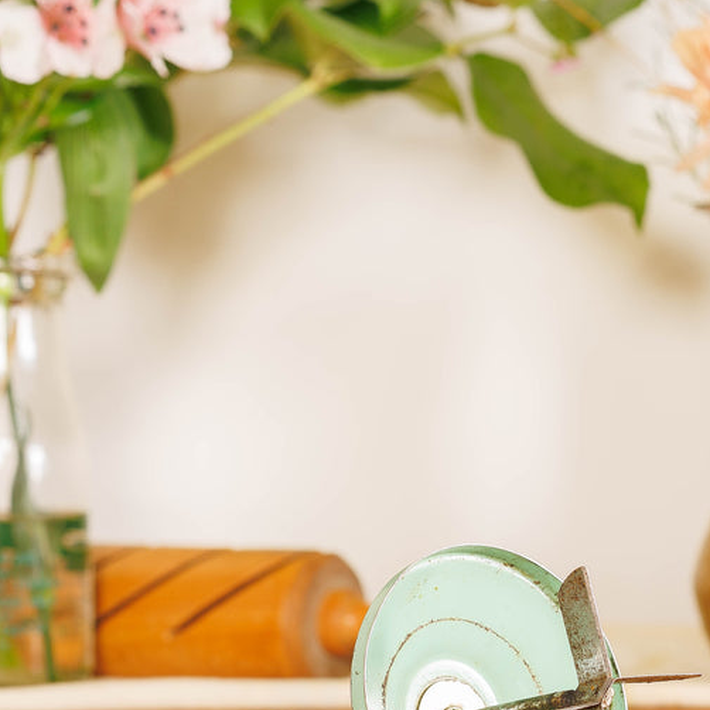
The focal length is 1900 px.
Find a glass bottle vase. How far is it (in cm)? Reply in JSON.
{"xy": [4, 484], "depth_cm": 68.5}
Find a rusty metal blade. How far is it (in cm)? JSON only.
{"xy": [591, 676], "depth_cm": 44.7}
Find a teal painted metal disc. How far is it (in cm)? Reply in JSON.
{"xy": [477, 666], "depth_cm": 46.2}
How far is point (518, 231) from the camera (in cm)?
83.5
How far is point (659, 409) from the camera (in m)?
0.83
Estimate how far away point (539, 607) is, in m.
0.47
